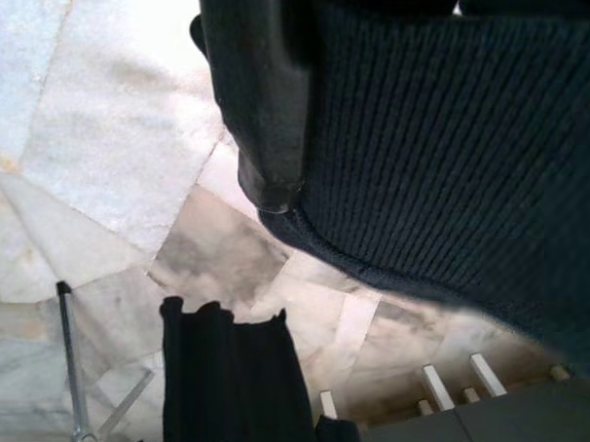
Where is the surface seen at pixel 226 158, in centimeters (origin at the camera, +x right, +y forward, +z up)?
(-14.6, 82.9, 13.4)

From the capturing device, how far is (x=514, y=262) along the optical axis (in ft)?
0.229

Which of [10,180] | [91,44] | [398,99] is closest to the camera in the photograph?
[398,99]

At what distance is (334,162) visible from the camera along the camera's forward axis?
0.233ft

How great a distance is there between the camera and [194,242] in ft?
3.044

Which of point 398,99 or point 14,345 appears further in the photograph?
point 14,345

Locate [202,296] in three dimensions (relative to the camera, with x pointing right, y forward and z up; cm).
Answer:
(-24.3, 101.9, -20.0)

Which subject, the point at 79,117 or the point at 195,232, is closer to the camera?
the point at 79,117

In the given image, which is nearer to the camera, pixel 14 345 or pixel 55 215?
pixel 55 215

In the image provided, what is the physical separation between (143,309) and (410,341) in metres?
0.853

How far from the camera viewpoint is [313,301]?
1099 mm

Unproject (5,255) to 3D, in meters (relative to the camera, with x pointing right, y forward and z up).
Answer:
(-0.656, 0.869, -0.078)

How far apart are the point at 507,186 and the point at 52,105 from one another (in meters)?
0.844

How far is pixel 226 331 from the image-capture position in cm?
83.6

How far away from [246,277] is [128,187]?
0.368 metres

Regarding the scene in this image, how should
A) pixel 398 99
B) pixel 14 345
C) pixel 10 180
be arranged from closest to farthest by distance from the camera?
pixel 398 99, pixel 10 180, pixel 14 345

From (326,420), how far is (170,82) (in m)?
0.759

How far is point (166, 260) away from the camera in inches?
37.06

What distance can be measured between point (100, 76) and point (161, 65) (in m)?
0.110

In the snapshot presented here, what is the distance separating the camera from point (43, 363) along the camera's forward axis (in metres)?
1.069

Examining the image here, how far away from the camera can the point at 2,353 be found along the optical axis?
3.342 feet

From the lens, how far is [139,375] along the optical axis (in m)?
1.161
